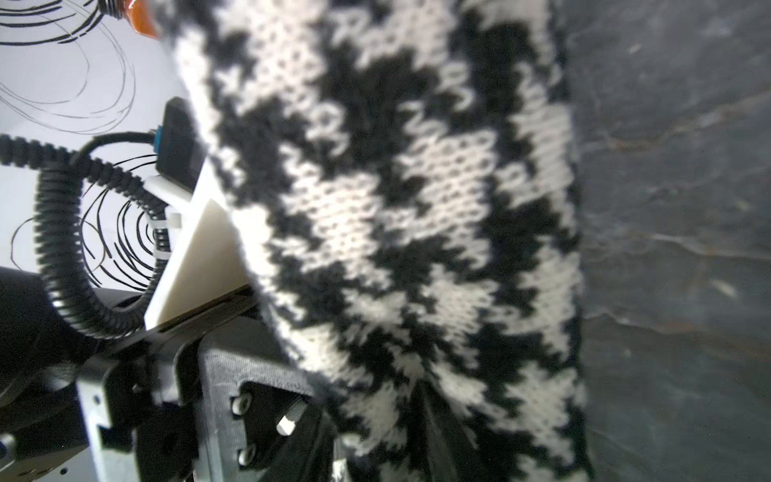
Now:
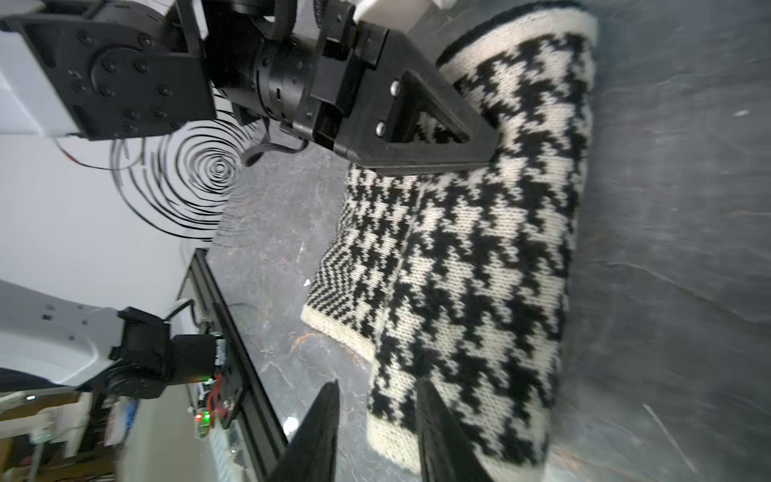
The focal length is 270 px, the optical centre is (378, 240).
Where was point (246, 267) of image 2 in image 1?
hidden
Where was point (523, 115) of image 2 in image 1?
moved
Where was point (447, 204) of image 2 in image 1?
moved
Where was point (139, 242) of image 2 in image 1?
hidden
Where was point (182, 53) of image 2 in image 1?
moved
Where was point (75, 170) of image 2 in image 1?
hidden
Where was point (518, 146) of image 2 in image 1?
moved
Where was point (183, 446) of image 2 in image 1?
out of view
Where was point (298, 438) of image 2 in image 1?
on the gripper
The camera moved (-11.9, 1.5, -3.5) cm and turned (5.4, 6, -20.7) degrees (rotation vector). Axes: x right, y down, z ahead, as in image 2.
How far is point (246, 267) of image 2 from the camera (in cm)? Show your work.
Same point in image 1: hidden, so can't triangulate
Depth ≈ 45.0 cm
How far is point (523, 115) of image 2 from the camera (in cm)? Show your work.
Same point in image 1: it moved, so can't triangulate
Depth ≈ 14.3 cm
